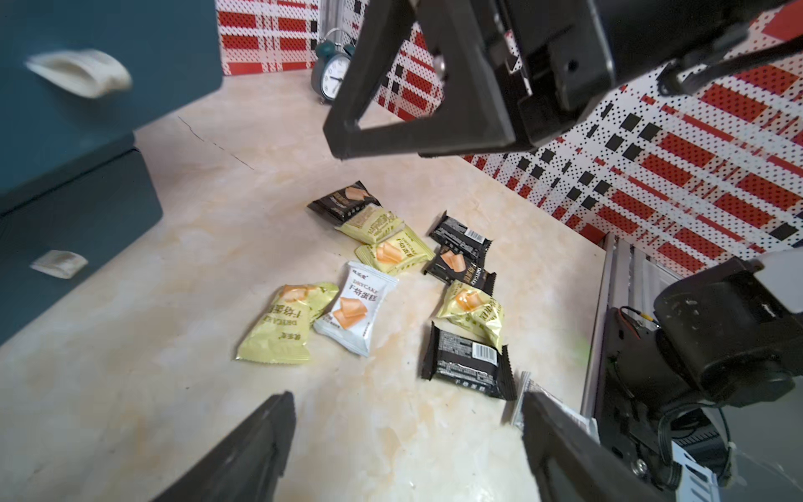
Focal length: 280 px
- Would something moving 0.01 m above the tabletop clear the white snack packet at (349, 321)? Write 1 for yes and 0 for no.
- 0
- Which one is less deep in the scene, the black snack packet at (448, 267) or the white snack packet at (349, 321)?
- the white snack packet
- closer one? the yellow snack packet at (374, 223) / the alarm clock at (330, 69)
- the yellow snack packet
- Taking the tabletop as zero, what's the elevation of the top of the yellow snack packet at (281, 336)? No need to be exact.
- 0.03 m
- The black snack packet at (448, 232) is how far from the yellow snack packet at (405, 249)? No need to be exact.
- 0.08 m
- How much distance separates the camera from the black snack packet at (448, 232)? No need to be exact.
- 0.38 m
